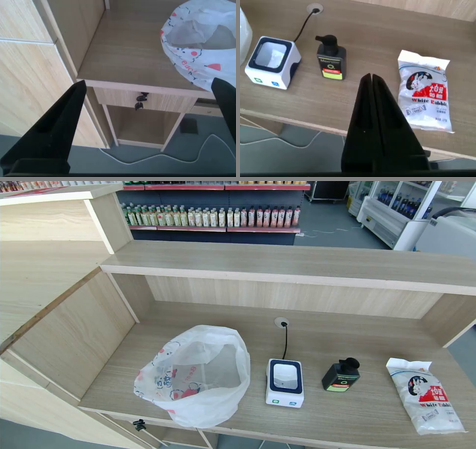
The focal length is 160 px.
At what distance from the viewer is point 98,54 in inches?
18.54

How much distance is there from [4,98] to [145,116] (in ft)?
2.244

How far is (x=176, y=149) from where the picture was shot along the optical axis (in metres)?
0.965

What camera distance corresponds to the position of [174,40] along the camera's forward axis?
1.549 feet

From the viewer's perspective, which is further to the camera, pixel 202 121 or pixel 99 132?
pixel 202 121

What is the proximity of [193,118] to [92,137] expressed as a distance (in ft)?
2.303

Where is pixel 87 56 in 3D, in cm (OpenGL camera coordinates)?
(-8.5, 8.8, -46.8)

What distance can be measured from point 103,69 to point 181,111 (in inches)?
10.83

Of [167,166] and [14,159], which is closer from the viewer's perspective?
[14,159]

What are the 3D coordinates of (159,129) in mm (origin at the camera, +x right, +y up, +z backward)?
(242, -237, -912)

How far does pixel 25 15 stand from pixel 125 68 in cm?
23.8

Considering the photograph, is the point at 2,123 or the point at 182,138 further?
the point at 182,138

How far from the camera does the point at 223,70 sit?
0.299 metres

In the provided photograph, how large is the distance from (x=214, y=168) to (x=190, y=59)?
0.878 m

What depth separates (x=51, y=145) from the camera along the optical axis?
0.083 m

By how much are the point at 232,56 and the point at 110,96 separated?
32.5 centimetres

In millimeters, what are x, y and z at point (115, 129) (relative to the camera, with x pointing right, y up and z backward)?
(-9, -205, -810)

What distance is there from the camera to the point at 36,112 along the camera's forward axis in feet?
2.111

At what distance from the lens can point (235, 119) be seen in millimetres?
90

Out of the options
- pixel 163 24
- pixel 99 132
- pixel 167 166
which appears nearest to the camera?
pixel 163 24

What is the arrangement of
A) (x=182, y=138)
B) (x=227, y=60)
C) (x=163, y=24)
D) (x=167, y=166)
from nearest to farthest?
(x=227, y=60) < (x=163, y=24) < (x=167, y=166) < (x=182, y=138)

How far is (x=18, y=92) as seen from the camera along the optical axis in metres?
0.528

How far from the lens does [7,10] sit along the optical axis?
292 millimetres
